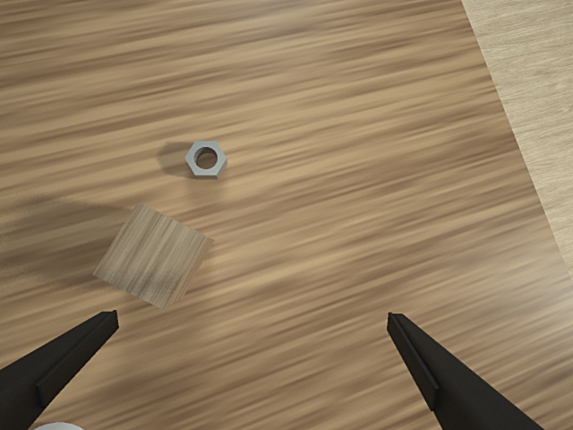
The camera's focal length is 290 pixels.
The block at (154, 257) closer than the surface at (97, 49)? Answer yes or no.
yes
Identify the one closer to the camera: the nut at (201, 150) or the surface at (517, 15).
The closer one is the nut at (201, 150).
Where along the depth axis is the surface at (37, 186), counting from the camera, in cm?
Roughly 15.6 centimeters.
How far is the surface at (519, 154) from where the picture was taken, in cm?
19.5 centimeters or so.
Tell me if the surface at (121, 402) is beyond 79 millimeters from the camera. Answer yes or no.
yes
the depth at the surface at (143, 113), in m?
It's about 0.168 meters away.
